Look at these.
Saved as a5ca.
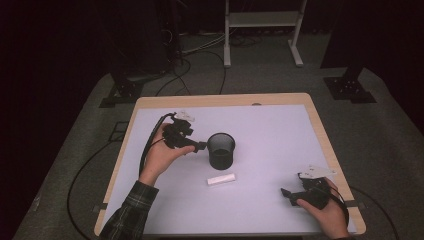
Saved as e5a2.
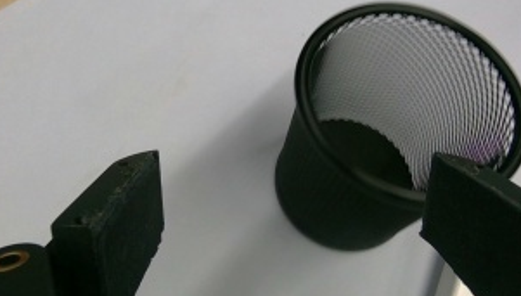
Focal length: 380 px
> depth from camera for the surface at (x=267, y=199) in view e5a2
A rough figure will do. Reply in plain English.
In camera coordinates, the surface at (x=267, y=199) in view e5a2 has a depth of 223 mm.
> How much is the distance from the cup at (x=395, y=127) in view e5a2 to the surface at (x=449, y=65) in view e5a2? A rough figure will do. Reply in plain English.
The segment joining the cup at (x=395, y=127) in view e5a2 and the surface at (x=449, y=65) in view e5a2 has a length of 61 mm.
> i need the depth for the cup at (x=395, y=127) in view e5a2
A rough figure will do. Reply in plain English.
The z-distance from the camera to the cup at (x=395, y=127) in view e5a2 is 228 mm.
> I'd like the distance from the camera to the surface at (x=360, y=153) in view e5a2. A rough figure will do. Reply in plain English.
Seen from the camera, the surface at (x=360, y=153) in view e5a2 lies at a depth of 237 mm.
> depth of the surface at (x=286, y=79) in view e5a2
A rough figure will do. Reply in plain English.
The surface at (x=286, y=79) in view e5a2 lies at roughly 262 mm from the camera.
